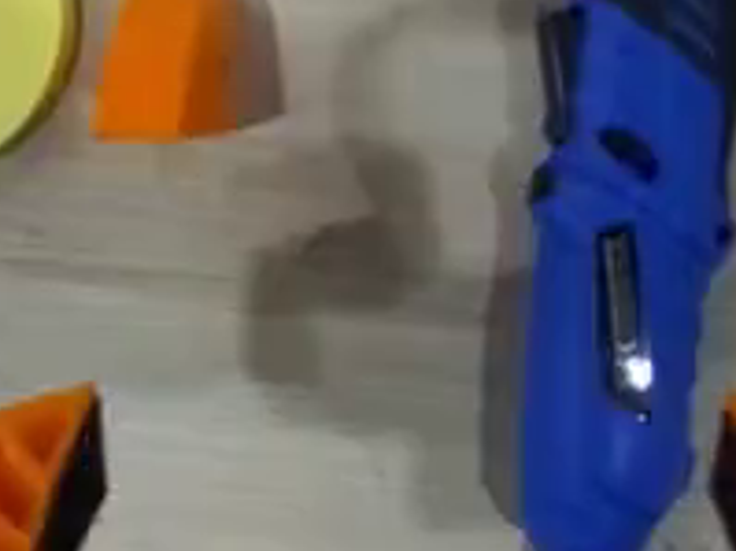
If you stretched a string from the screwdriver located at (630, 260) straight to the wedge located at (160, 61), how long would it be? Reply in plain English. A string stretched from the screwdriver located at (630, 260) to the wedge located at (160, 61) would measure 0.128 m.
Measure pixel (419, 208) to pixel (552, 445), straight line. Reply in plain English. Between pixel (419, 208) and pixel (552, 445), the distance is 0.079 m.
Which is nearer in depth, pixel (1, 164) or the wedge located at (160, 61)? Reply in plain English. Measured from the camera, the closer of pixel (1, 164) and the wedge located at (160, 61) is the wedge located at (160, 61).
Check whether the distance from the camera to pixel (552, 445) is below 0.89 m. Yes.
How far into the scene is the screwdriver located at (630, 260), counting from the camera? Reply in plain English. The estimated depth of the screwdriver located at (630, 260) from the camera is 0.346 m.
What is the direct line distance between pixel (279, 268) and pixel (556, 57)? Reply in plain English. A straight line from pixel (279, 268) to pixel (556, 57) would be 0.100 m long.
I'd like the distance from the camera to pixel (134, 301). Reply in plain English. The z-distance from the camera to pixel (134, 301) is 0.394 m.
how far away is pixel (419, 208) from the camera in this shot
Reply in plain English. The distance between the camera and pixel (419, 208) comes out to 0.390 m.
